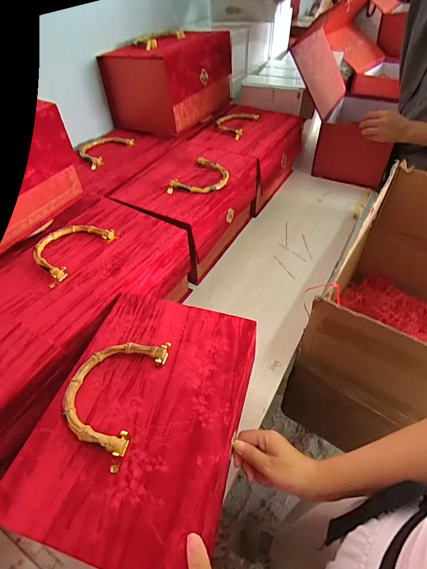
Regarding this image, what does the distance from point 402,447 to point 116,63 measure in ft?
3.098

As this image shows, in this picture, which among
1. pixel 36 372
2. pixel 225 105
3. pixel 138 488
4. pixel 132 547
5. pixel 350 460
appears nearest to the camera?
pixel 132 547

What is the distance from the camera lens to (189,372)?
16.09 inches

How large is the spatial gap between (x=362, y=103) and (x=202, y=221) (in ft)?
2.651

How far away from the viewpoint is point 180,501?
1.034 ft

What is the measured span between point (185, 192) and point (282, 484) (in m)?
0.550

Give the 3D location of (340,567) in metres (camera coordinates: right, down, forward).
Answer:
(0.124, 0.276, 0.314)

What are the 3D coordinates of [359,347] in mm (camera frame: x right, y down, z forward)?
(231, 99, 508)

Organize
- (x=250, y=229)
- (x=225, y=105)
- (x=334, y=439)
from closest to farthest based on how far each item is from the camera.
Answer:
(x=334, y=439)
(x=250, y=229)
(x=225, y=105)

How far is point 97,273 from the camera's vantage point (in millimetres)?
532

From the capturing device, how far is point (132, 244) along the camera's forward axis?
58.5cm

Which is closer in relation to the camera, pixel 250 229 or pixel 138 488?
pixel 138 488

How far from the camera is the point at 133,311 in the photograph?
478 millimetres

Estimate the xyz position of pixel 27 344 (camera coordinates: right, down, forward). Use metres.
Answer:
(-0.253, 0.082, 0.438)

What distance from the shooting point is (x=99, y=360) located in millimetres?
416

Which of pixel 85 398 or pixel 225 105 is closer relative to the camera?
pixel 85 398

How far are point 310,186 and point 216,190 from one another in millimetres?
438

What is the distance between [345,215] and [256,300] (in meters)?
0.405

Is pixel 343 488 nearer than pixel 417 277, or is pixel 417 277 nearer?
pixel 343 488

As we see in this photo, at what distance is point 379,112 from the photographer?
79.0 cm

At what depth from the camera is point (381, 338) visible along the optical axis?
1.536 ft

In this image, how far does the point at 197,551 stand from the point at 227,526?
0.888 m

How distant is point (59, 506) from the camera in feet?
1.031
